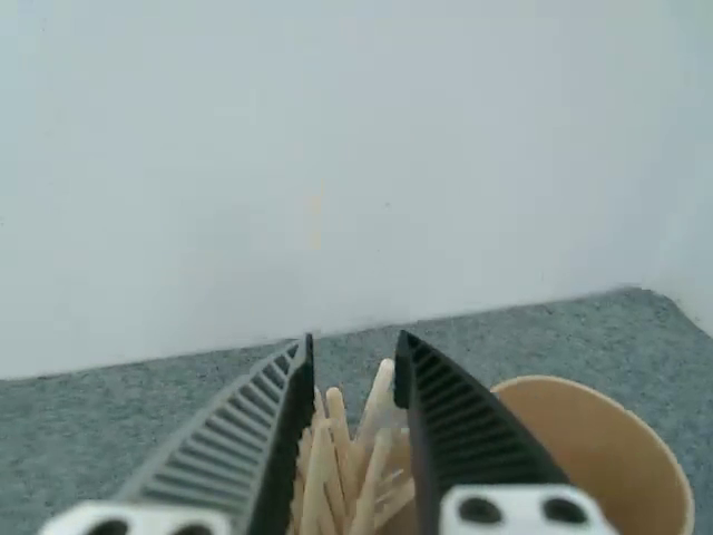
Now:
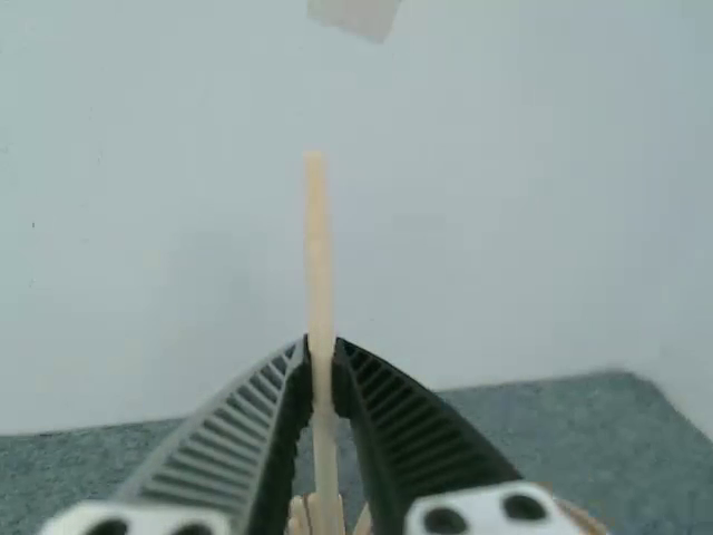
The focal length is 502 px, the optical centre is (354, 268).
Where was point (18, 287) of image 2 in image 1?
out of view
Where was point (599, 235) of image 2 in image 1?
[613, 139]
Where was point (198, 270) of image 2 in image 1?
[184, 191]
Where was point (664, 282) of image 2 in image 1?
[681, 191]
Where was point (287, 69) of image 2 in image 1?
out of view
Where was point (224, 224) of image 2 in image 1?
[207, 137]
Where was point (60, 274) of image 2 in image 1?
[34, 201]
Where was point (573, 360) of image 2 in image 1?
[586, 279]
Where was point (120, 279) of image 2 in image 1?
[100, 204]
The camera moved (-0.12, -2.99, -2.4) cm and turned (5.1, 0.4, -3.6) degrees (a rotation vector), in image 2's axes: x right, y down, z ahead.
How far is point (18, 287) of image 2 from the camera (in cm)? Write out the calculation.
Same point in image 1: out of view, so can't triangulate
Depth by eye ≈ 32.6 cm
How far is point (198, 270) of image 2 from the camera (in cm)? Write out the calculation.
Same point in image 1: (184, 191)
Lens distortion: small
With the camera's turn undone = (184, 191) rotated by (-5.1, -0.4, 3.6) degrees = (186, 226)
Shift in y = 226 − 270 = -44 px
Pixels from centre = 226 − 268 = -42 px
Depth = (focal length × move down − pixels from centre × move ahead) ÷ shift = (502 × (-2.99) − (-42) × (-2.4)) ÷ (-44) = (-1500.98 − 100.8) ÷ (-44) = -1601.78 ÷ (-44) = 36.4 cm
